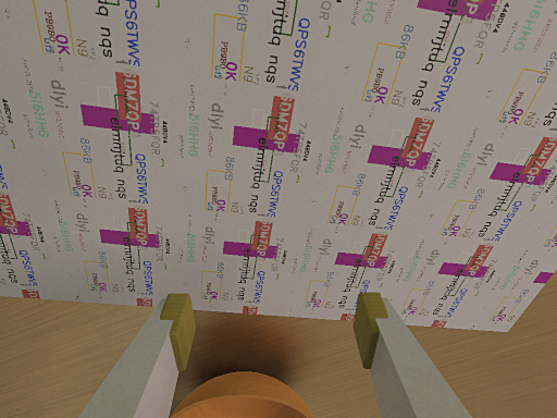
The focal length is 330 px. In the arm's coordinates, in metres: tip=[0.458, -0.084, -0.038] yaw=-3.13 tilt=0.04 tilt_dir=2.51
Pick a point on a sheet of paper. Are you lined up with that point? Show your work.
Sheet of paper: at (281, 155)
Where the gripper would land: (270, 217)
Offset right in the picture ≈ 0.005 m
Offset up in the picture ≈ 0.031 m
Picture right, in the arm's axes = (cos(yaw), sin(yaw)) = (cos(-3.13), sin(-3.13)) = (-1.000, -0.012)
Picture up, in the arm's axes = (-sin(yaw), cos(yaw)) = (0.012, -1.000)
Move = offset right × picture right + offset up × picture up = 0.005 × (-1.000, -0.012) + 0.031 × (0.012, -1.000) = (-0.005, -0.031) m
Target = tip + move = (0.458, -0.084) + (-0.005, -0.031) = (0.453, -0.115) m
Length of the move = √((-0.005)² + (-0.031)²) = 0.031 m
Lined up (within 0.02 m)? 0.031 ≥ 0.02, so no
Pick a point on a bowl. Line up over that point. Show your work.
Bowl: at (243, 407)
Where the gripper would land: (270, 217)
Offset right in the picture ≈ -0.021 m
Offset up in the picture ≈ -0.156 m
Picture right, in the arm's axes = (cos(yaw), sin(yaw)) = (cos(-3.13), sin(-3.13)) = (-1.000, -0.012)
Picture up, in the arm's axes = (-sin(yaw), cos(yaw)) = (0.012, -1.000)
Move = offset right × picture right + offset up × picture up = -0.021 × (-1.000, -0.012) + (-0.156) × (0.012, -1.000) = (0.019, 0.156) m
Target = tip + move = (0.458, -0.084) + (0.019, 0.156) = (0.477, 0.072) m
Length of the move = √(0.019² + 0.156²) = 0.157 m
Lined up before the move (within 0.02 m)? 0.157 ≥ 0.02, so no
